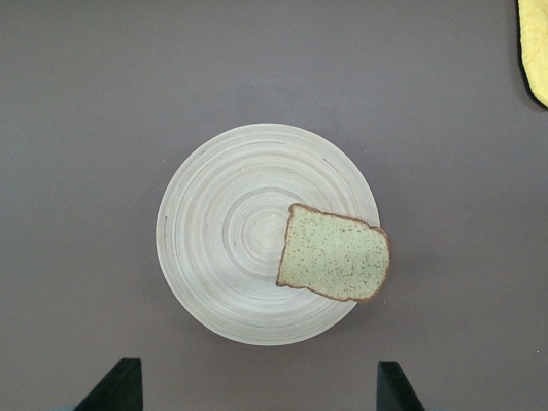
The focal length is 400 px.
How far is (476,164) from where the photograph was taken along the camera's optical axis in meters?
0.543

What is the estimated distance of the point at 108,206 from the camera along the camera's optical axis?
1.891ft

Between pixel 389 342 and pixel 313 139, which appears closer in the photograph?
pixel 313 139

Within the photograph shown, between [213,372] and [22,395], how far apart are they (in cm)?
29.4

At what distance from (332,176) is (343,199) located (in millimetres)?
34

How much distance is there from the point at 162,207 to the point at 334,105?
271 mm

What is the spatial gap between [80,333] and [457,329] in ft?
1.811

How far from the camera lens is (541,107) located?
1.749 ft

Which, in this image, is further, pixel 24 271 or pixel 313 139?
pixel 24 271

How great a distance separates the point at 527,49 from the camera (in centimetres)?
51.9

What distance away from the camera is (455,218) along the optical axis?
0.550 m

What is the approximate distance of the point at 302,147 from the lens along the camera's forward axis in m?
0.529

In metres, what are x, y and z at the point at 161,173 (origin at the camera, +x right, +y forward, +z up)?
(-0.159, 0.571, 0.045)

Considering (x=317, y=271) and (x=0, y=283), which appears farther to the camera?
(x=0, y=283)

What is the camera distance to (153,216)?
1.889 ft

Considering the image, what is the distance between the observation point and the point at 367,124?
55.0cm

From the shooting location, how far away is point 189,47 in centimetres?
55.4

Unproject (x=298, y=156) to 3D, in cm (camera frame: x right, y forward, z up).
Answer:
(3.3, 53.6, 6.6)

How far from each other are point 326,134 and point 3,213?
0.476 meters

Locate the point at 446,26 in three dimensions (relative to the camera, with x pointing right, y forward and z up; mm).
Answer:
(233, 534, 241)

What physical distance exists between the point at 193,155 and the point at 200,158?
0.033 ft
